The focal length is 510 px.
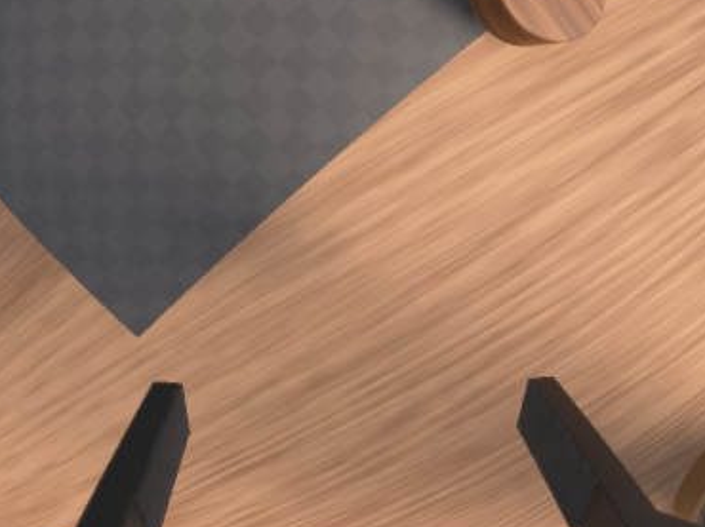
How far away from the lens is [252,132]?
15.0 centimetres

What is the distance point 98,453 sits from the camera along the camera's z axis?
189 mm

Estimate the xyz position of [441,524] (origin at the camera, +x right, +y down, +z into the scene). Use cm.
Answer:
(4.4, 12.4, 21.8)

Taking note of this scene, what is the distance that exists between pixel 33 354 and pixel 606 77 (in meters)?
0.238

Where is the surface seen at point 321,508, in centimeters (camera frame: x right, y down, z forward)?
(-1.3, 11.0, 20.7)

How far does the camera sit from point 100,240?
0.514ft

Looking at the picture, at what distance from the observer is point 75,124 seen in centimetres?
14.3

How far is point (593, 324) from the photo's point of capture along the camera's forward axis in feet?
0.611

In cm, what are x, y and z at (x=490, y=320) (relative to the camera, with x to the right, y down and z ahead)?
(5.1, 2.1, 18.1)

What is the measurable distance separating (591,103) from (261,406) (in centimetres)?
16.3

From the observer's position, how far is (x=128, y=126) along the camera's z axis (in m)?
0.145

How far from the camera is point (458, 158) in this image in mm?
160

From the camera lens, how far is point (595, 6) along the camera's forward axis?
0.120m

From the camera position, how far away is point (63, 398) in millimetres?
178
